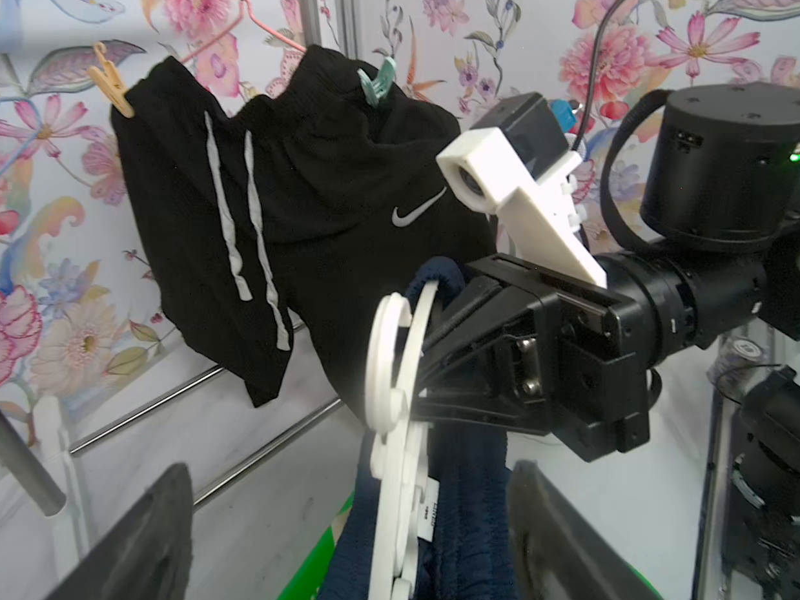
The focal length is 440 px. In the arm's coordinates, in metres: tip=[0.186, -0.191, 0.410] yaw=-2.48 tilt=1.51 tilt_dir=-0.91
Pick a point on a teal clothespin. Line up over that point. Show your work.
Teal clothespin: at (376, 87)
Going straight down, the gripper lands: below the image
Gap right in the image ≈ 0.024 m
Gap up in the image ≈ 0.338 m
Image right, in the arm's axes = (cos(yaw), sin(yaw)) = (cos(-2.48), sin(-2.48)) = (-0.789, -0.614)
Image up, in the arm's axes = (-sin(yaw), cos(yaw)) = (0.614, -0.789)
Move = gap right × image right + gap up × image up = 0.024 × (-0.789, -0.614) + 0.338 × (0.614, -0.789) = (0.189, -0.281) m
Target = tip + move = (0.186, -0.191) + (0.189, -0.281) = (0.375, -0.472) m
Distance to move = √(0.189² + (-0.281)²) = 0.339 m
Lined up before moving (within 0.02 m)? 0.339 ≥ 0.02, so no
